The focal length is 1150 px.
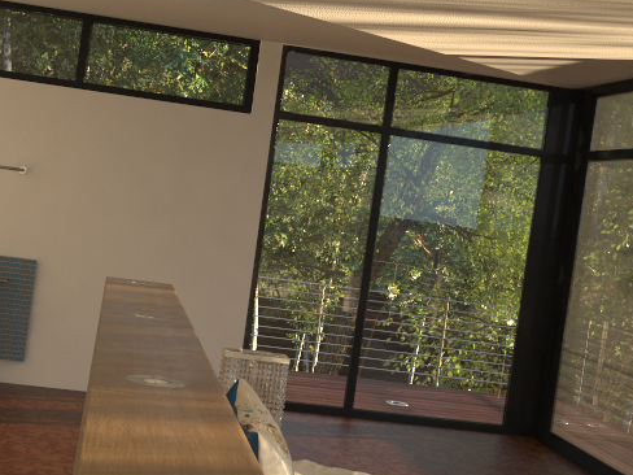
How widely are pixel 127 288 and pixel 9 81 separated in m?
3.11

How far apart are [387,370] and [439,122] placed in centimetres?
177

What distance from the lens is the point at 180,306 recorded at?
14.3ft

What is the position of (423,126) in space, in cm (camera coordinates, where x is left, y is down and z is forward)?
(-74, -77, 799)

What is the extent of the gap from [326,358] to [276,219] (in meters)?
1.02

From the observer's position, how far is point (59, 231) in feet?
24.6

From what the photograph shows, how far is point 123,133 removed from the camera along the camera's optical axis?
24.7 feet

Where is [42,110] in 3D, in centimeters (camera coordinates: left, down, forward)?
(179, -83, 745)

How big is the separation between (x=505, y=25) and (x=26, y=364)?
435 cm

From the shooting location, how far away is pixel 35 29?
750 cm

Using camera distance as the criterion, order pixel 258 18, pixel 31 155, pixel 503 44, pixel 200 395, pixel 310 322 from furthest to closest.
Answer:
1. pixel 310 322
2. pixel 31 155
3. pixel 503 44
4. pixel 258 18
5. pixel 200 395

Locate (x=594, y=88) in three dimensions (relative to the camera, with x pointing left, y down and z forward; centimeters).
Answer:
(-190, -102, 790)

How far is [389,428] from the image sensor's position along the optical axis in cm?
777

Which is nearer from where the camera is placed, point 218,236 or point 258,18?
point 258,18

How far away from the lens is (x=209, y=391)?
260 centimetres

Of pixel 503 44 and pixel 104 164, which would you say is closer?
pixel 503 44

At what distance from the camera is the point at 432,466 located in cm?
676

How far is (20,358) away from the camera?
24.5 ft

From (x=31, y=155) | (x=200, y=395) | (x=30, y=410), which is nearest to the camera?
(x=200, y=395)

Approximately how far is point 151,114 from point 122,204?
0.62m

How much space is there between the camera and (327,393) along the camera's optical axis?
314 inches

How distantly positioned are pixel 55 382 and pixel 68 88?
1.93 meters

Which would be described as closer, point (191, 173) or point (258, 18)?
point (258, 18)
